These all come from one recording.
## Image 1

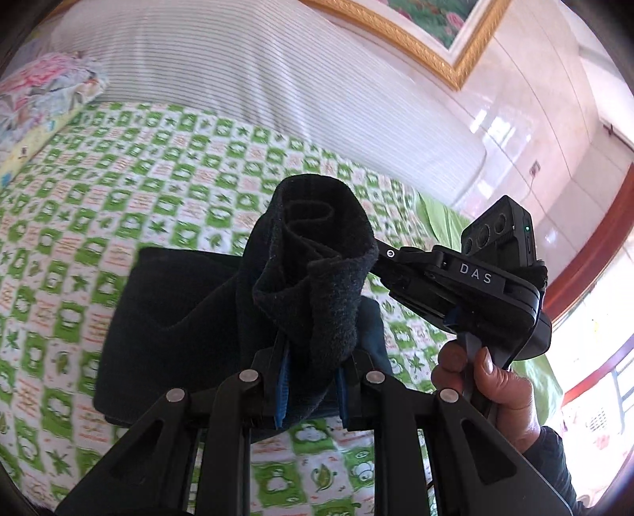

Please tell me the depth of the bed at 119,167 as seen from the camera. 29.2cm
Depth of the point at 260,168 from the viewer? 44.4cm
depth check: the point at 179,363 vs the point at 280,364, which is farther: the point at 179,363
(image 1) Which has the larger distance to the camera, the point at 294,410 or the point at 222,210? the point at 222,210
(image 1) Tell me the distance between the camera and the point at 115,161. 29.4cm
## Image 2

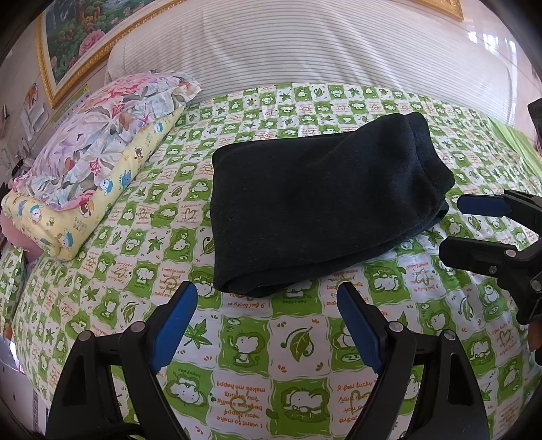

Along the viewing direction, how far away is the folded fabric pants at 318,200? 16.3cm
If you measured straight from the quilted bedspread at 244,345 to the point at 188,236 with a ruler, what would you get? 13.7cm
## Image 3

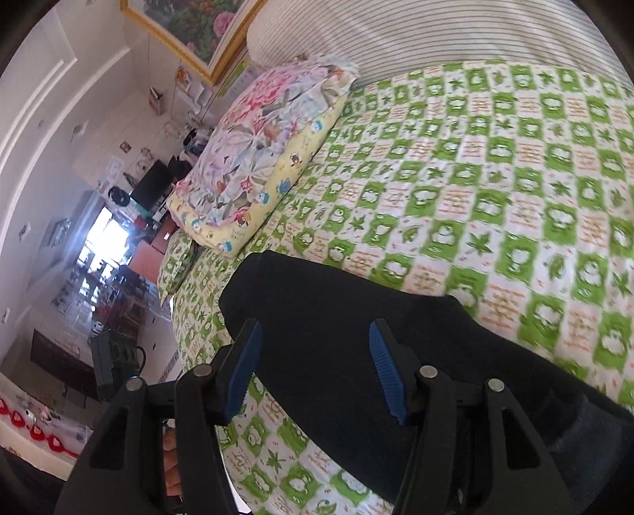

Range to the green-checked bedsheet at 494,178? 20.7cm
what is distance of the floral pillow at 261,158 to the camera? 42.0cm
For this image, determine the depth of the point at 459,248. 20.6cm
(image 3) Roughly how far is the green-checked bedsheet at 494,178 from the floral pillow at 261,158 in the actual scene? 38.2cm
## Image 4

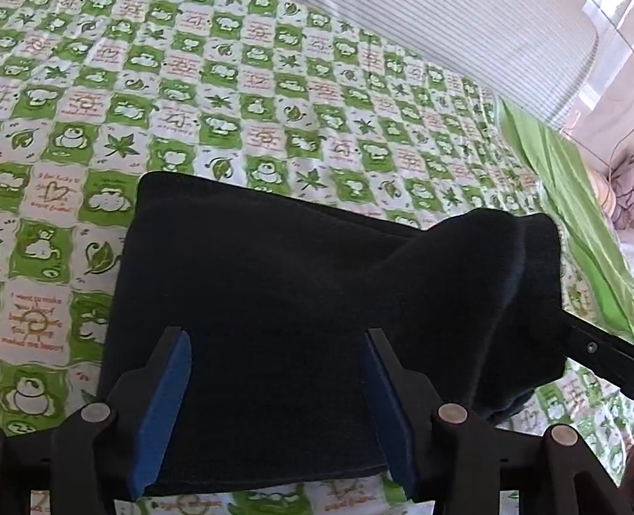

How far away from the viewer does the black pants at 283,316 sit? 16.7cm
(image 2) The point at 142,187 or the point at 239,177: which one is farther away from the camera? the point at 142,187
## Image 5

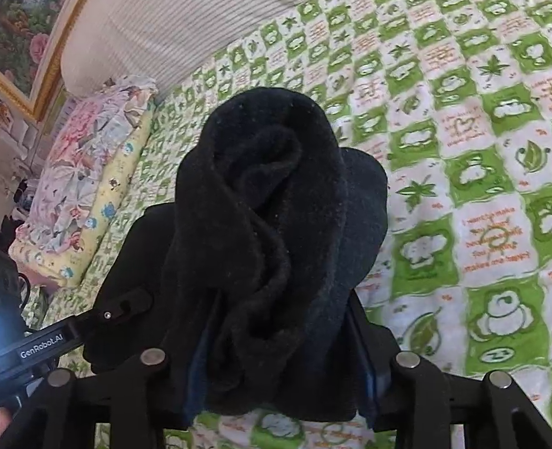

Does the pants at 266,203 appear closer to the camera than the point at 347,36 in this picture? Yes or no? yes
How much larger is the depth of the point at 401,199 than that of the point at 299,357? 9.7cm
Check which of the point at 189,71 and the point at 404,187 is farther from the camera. the point at 189,71
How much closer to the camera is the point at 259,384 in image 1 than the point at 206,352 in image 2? 6.3cm
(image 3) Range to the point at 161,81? 141.0cm
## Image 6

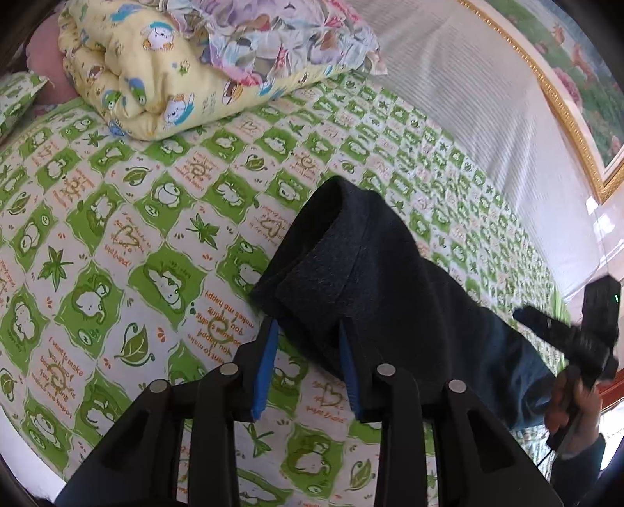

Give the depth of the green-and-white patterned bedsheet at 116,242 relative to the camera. 11.8cm
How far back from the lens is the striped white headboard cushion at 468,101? 36.0cm
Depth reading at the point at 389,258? 16.1cm
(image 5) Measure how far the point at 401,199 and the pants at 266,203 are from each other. 12.1cm
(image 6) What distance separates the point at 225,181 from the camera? 18.8cm
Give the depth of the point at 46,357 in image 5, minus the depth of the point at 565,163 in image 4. -51.9cm
